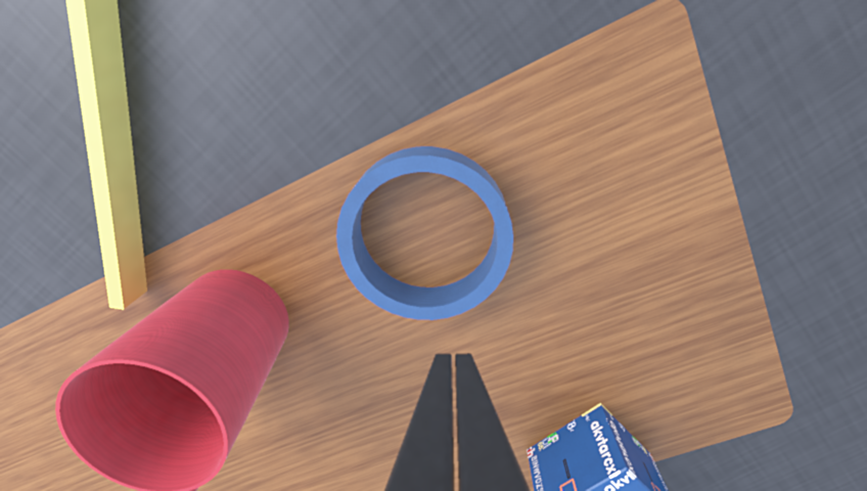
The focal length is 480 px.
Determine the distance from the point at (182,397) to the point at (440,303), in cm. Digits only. 15.7
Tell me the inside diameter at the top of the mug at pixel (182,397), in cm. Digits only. 7.2
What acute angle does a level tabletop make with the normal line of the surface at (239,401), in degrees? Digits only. 2
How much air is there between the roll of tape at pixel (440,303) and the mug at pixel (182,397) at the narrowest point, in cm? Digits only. 5.4
